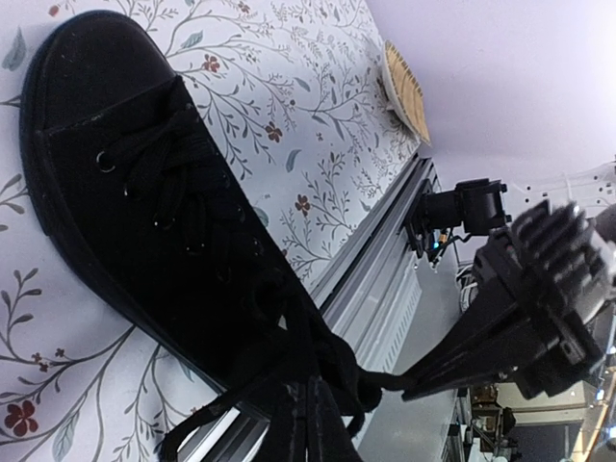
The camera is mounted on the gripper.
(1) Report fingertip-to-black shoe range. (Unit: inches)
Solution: Roughly 3.6 inches.
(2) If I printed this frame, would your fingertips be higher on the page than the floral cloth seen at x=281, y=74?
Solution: No.
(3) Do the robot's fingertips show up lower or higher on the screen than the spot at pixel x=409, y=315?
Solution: Lower.
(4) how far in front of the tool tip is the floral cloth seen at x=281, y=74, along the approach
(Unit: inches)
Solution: Roughly 9.5 inches.
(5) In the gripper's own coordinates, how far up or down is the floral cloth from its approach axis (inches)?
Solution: Up: 3.7 inches.
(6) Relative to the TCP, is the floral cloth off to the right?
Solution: No.
